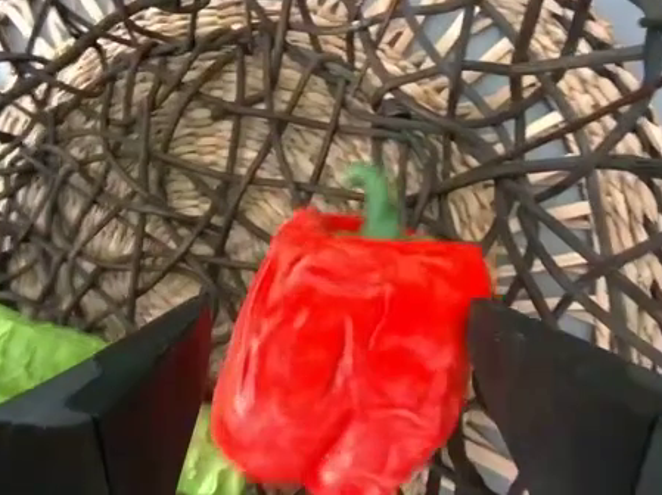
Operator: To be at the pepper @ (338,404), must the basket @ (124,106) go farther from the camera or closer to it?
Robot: closer
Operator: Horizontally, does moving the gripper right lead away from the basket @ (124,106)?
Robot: yes
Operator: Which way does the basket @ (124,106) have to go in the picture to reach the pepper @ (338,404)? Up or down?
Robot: down
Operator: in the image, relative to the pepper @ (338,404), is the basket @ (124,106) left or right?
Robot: left
